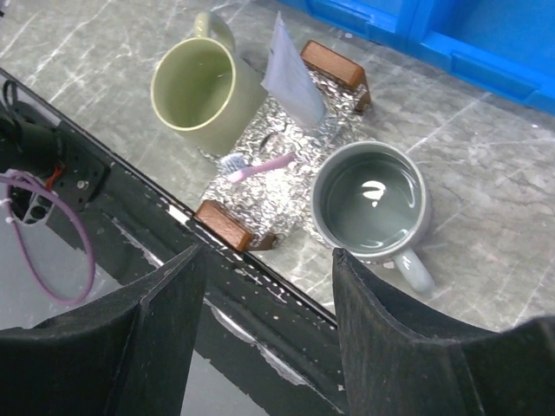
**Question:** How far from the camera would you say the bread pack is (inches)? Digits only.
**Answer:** bread pack not visible

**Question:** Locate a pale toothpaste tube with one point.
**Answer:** (293, 78)

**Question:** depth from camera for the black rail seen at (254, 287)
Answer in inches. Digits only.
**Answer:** 16.0

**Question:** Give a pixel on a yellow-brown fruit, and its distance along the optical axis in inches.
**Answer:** yellow-brown fruit not visible

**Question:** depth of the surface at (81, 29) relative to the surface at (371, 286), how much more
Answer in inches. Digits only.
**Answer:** 16.8

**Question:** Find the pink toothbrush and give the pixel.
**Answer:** (259, 166)

